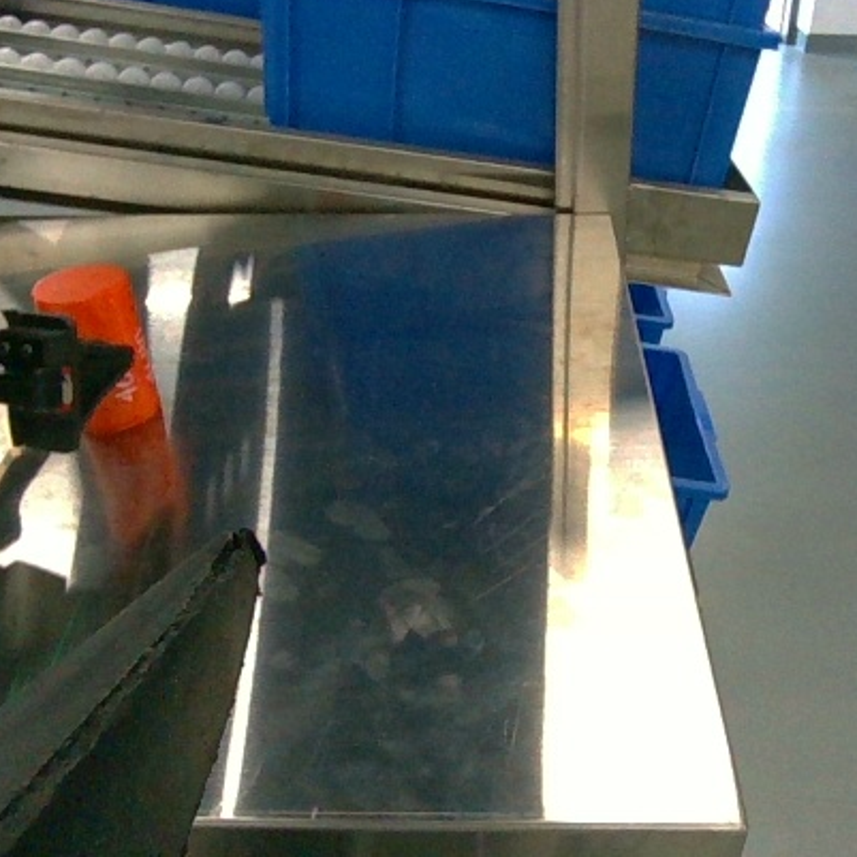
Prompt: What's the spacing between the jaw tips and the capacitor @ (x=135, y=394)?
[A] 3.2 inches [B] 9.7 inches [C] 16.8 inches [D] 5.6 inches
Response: [C] 16.8 inches

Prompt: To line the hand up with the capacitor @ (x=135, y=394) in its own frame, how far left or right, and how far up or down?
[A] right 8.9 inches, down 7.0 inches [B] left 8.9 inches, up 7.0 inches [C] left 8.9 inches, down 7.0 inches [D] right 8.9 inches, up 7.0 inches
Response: [C] left 8.9 inches, down 7.0 inches

